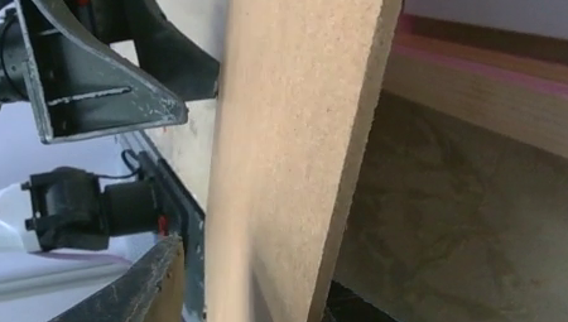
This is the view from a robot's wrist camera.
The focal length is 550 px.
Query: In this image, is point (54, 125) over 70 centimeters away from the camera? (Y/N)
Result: N
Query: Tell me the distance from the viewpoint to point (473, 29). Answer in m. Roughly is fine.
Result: 0.19 meters
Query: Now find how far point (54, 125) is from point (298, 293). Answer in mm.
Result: 248 millimeters
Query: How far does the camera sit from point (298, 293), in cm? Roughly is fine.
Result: 10 centimeters
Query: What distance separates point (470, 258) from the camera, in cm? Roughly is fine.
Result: 21 centimeters
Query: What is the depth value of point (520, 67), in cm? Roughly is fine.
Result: 18 centimeters
